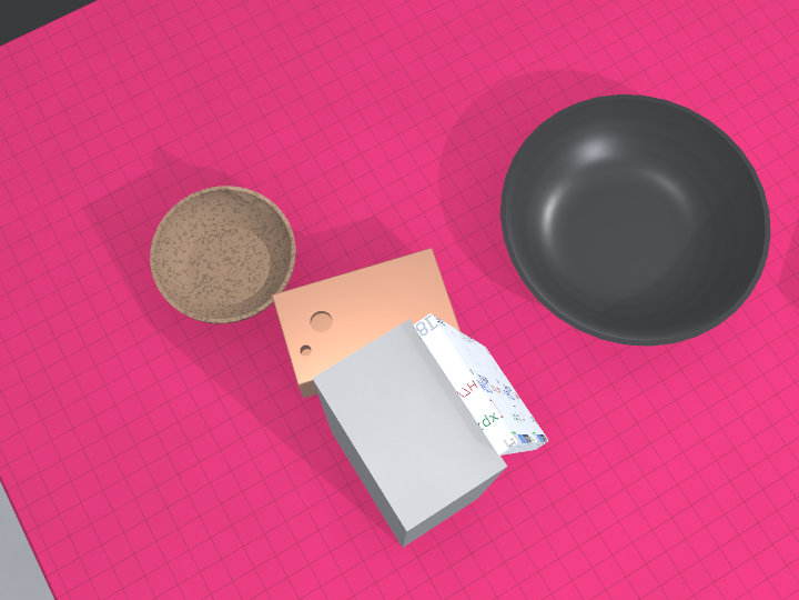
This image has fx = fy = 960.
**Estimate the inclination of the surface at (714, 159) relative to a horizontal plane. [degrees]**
55°

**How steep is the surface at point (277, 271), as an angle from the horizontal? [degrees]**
43°

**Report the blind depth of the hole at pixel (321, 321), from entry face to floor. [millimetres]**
5 mm

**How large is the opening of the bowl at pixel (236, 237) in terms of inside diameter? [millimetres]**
76 mm

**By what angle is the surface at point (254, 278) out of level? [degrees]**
0°

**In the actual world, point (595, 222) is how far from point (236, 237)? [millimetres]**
209 mm

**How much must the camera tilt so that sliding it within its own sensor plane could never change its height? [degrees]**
17°

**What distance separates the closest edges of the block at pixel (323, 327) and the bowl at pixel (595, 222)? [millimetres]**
38 mm

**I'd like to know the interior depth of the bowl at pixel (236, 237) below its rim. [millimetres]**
20 mm

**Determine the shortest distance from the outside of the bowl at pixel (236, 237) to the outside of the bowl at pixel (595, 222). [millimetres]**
115 mm

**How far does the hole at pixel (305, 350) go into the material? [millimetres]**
9 mm

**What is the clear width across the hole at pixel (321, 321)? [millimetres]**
12 mm

